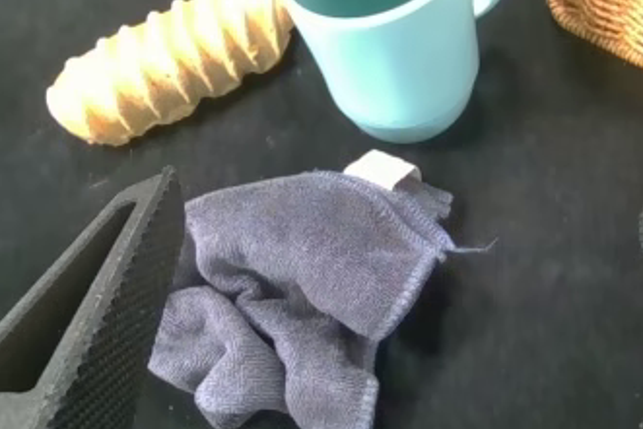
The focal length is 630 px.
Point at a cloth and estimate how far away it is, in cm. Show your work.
Position in the image: (292, 309)
Edges: (221, 427), (374, 156)
Apparent size = sqrt((374 - 221)^2 + (427 - 156)^2) = 311 px
True size ≈ 13.2 cm
Distance = focal length * true size / apparent size = 630 * 13.2 / 311 = 26.7 cm
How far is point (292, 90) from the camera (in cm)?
35.0
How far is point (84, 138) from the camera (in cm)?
37.3
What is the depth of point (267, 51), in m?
0.346
